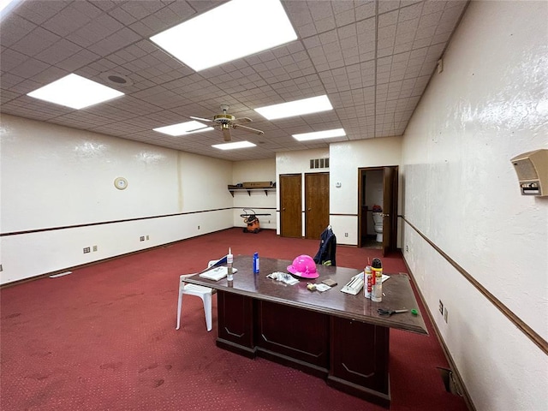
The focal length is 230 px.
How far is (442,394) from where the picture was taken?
1607mm

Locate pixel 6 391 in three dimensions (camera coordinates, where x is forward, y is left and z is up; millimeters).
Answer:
(1676, 1975, -1375)

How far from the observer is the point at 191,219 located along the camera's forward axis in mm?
7234

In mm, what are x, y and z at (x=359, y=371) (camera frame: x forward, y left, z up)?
(1580, -593, -1153)

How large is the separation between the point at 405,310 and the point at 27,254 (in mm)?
5481

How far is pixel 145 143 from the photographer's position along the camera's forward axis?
569cm

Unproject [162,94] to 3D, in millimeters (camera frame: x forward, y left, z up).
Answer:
(2943, 1449, 1437)

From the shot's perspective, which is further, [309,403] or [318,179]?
[318,179]

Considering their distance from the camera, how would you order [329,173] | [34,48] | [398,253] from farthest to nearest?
1. [329,173]
2. [398,253]
3. [34,48]

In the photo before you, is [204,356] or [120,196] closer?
[204,356]

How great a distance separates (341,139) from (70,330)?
5.77 m

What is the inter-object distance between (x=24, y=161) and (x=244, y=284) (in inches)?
178

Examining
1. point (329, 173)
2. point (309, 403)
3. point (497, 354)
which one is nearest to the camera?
point (497, 354)

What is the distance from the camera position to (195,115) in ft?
12.3

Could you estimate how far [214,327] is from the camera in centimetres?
246

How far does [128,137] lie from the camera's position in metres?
5.10

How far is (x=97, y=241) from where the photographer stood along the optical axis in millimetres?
4758

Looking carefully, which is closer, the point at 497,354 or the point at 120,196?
the point at 497,354

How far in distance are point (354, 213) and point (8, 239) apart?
21.9 feet

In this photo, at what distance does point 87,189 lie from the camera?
15.1 ft

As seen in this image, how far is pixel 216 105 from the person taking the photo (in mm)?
3332

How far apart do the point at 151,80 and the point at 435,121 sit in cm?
315

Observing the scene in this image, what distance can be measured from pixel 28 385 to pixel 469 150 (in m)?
3.65
